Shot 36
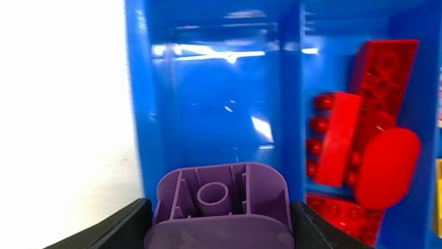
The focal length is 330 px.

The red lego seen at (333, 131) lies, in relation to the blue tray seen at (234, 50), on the right side of it in the image.
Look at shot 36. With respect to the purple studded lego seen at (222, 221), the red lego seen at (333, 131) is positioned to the right in the frame.
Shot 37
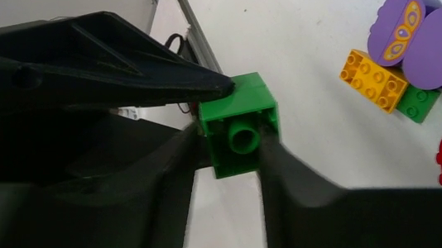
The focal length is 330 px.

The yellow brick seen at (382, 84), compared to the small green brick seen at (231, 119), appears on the right side in the image.
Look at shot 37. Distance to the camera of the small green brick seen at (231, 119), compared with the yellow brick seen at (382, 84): closer.
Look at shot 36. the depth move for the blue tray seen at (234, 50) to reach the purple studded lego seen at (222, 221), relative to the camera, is closer
